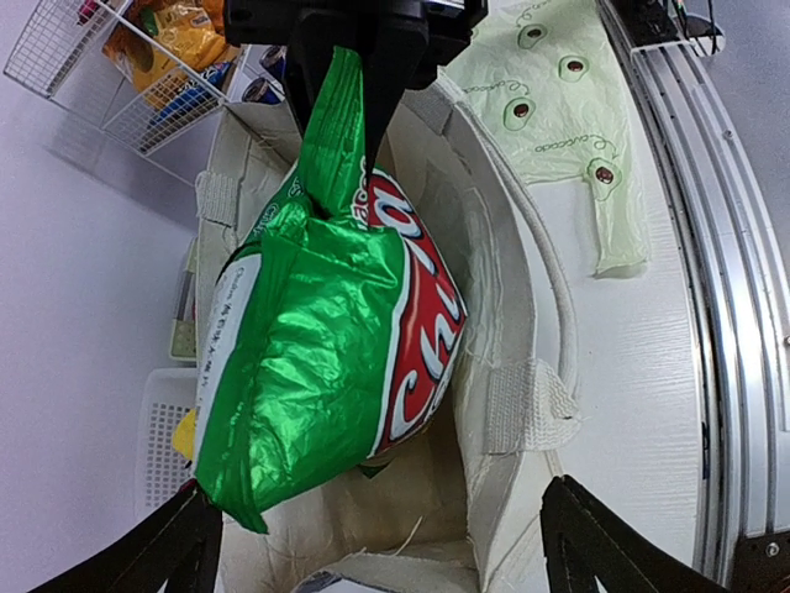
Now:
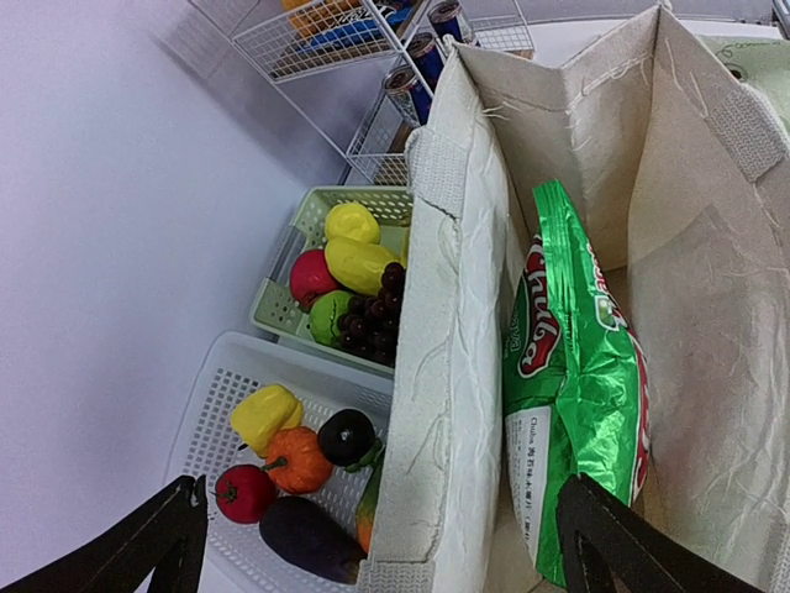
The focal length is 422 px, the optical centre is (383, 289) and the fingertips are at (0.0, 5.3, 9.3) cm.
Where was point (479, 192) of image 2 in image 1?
[251, 204]
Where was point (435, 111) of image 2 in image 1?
[213, 158]
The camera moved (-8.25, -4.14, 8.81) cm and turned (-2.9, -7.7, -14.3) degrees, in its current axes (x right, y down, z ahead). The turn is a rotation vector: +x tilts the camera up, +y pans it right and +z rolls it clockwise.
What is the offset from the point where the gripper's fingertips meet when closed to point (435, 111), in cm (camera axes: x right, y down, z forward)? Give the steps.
Same point in image 1: (213, 158)
Lens distortion: too large to triangulate
Depth by eye ≈ 19.6 cm
Right of the camera ≈ 2.6 cm
Down from the camera ≈ -8.8 cm
Offset = (right, down, depth) − fingertips = (2.6, -8.8, 19.6) − (0.0, 5.3, 9.3) = (2.6, -14.1, 10.3) cm
Would closing now pinch that exact spot? no
